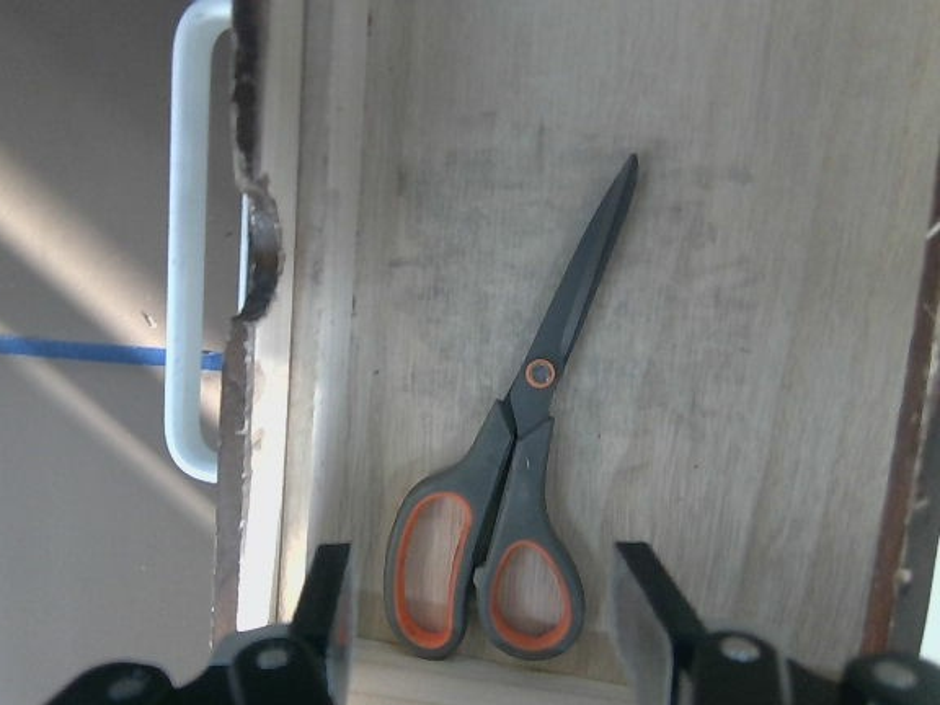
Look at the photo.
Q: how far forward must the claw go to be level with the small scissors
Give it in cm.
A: around 11.8 cm
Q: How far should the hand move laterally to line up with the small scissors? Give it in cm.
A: 0.8 cm to the right
